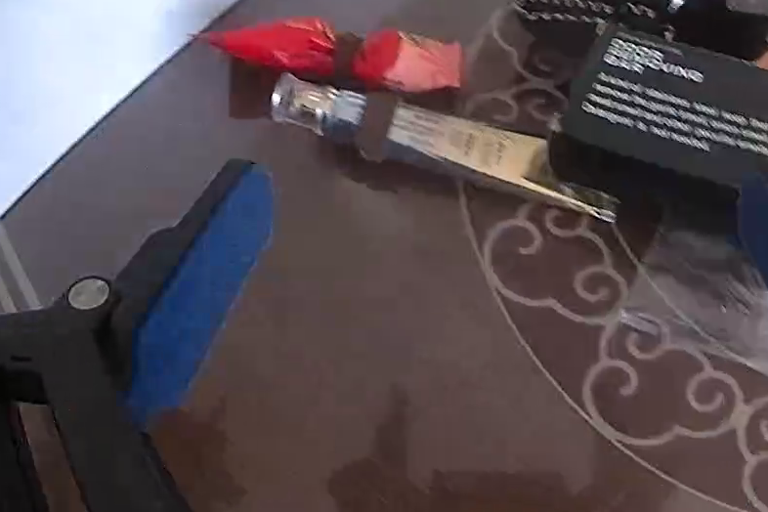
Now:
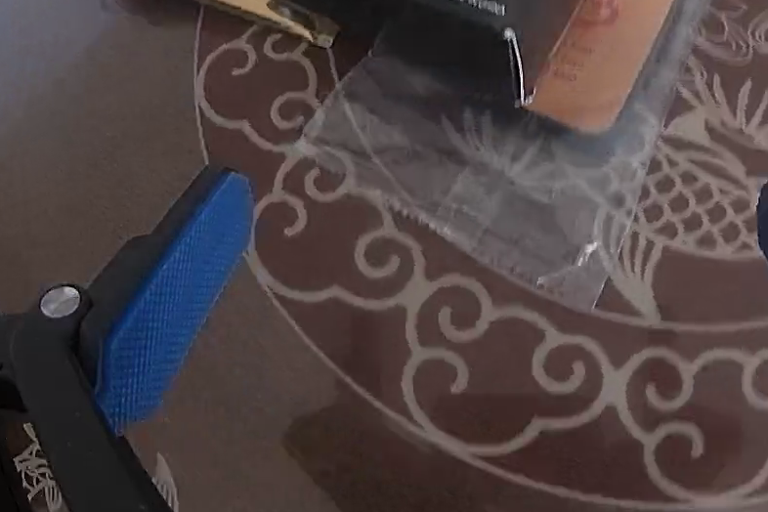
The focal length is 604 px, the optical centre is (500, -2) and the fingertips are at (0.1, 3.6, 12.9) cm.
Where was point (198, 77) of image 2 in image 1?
[484, 258]
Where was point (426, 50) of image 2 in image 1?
[721, 223]
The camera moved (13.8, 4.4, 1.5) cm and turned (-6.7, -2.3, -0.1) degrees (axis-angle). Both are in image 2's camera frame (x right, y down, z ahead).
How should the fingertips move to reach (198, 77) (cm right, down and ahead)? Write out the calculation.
In image 1: (484, 258)
Lens distortion: too large to triangulate
Depth: about 19.0 cm
Right of the camera: about -10.5 cm
Down from the camera: about 2.7 cm
From the fingertips = (right, down, depth) - fingertips = (-10.5, 2.7, 19.0) - (0.1, 3.6, 12.9) = (-10.6, -0.9, 6.1) cm
Would closing now pinch that exact spot? no
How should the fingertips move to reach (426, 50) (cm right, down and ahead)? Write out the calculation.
In image 1: (721, 223)
Lens distortion: too large to triangulate
Depth: about 16.6 cm
Right of the camera = (x - centre x) * depth / focal length = (426 - 500) * 16.6 / 604 = -2.0 cm
Down from the camera = (y - centre y) * depth / focal length = (50 - (-2)) * 16.6 / 604 = 1.4 cm
From the fingertips = (right, down, depth) - fingertips = (-2.0, 1.4, 16.6) - (0.1, 3.6, 12.9) = (-2.1, -2.2, 3.7) cm
Would closing now pinch that exact spot? no
